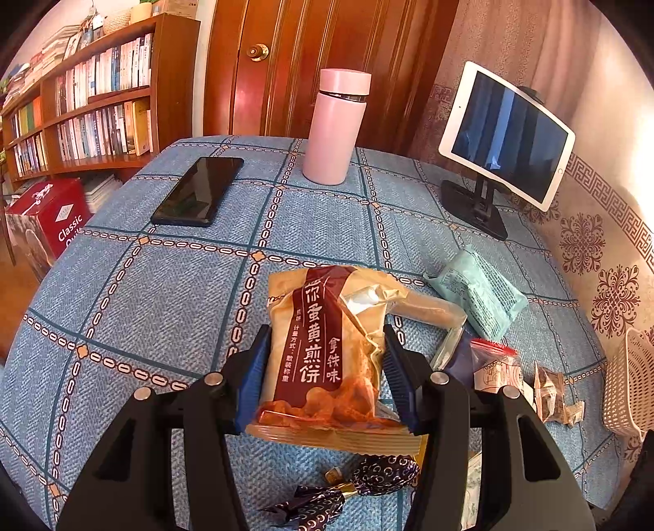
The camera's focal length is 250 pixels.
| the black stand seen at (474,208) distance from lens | 36 cm |
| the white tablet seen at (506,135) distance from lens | 27 cm |
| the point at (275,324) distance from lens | 11 cm |
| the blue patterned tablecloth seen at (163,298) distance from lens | 17 cm |
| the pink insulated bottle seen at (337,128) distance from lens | 28 cm |
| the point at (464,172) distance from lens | 56 cm |
